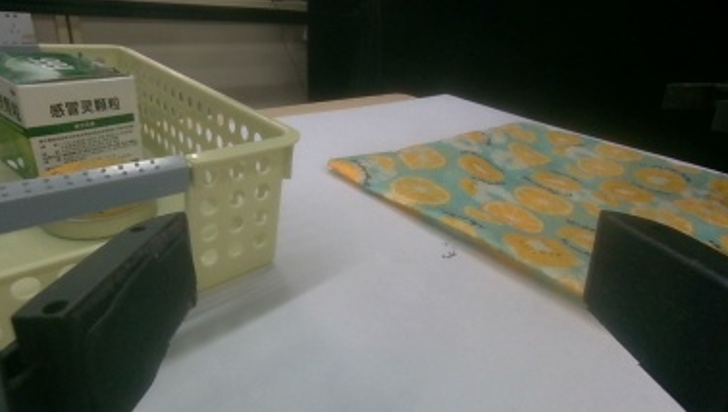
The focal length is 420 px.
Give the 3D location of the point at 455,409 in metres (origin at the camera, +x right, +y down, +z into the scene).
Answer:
(0.039, 0.087, 0.181)

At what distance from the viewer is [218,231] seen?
209 mm

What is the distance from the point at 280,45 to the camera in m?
1.765

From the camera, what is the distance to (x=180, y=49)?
1.483 meters

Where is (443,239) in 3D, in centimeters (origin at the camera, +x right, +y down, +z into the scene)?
(5.7, 2.4, 30.4)

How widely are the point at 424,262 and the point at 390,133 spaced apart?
26.1cm

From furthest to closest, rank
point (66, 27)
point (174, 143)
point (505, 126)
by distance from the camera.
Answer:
point (66, 27) → point (505, 126) → point (174, 143)

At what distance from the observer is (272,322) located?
8.25 inches

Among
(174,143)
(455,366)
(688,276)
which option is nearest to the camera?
(688,276)

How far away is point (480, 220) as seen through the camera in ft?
1.045

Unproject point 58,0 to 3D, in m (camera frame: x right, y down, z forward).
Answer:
(-0.682, -0.458, 0.896)

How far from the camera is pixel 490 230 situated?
306 mm

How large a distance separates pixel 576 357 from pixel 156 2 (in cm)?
117.8

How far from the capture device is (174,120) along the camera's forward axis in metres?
0.318

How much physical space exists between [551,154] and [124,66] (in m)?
0.458

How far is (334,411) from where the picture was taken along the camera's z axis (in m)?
0.172

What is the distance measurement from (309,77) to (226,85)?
36.3 centimetres

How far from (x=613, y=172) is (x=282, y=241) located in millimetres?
382

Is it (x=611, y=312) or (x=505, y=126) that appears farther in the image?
(x=505, y=126)

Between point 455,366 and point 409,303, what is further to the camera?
point 409,303

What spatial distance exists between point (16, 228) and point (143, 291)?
0.106m

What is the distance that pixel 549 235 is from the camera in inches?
12.37
